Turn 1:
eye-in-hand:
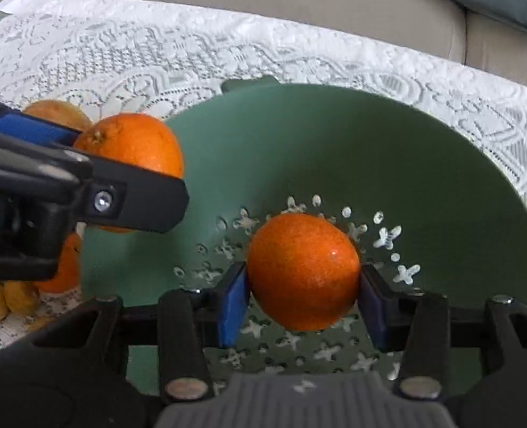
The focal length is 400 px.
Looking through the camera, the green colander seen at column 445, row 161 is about 19.6 cm away.
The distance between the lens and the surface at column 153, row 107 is 33.7 cm.
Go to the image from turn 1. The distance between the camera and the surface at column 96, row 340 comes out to 7.3 cm.
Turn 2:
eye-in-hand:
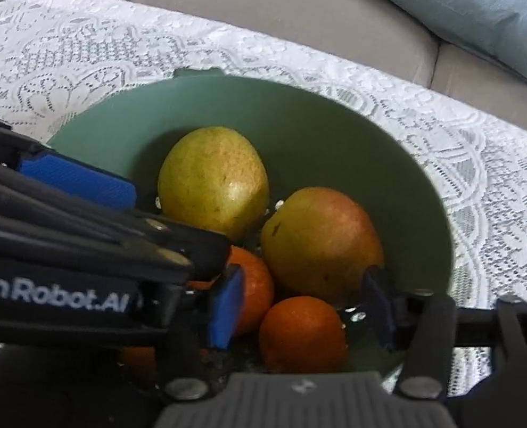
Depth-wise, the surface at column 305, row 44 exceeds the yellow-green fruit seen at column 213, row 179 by 28.5 cm.
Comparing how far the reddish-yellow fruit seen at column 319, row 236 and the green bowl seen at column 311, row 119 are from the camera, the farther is the green bowl.
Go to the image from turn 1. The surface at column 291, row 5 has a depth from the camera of 49.3 cm.
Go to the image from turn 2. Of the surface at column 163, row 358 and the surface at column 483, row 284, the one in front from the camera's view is the surface at column 163, row 358.
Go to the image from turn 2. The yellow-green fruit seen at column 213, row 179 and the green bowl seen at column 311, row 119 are 7.1 cm apart.
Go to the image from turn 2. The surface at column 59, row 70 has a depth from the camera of 37.7 cm.
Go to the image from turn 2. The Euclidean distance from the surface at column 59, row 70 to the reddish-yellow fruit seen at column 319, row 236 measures 35.5 cm.
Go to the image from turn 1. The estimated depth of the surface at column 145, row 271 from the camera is 19.0 cm.
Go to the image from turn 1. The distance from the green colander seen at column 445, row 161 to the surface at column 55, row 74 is 40.3 cm.
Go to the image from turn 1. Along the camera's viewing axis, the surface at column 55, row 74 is 38.6 cm out.
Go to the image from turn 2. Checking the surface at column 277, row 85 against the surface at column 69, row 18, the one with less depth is the surface at column 277, row 85.
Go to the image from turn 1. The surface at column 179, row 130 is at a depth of 20.0 cm.
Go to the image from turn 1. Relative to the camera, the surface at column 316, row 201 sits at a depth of 25.4 cm.
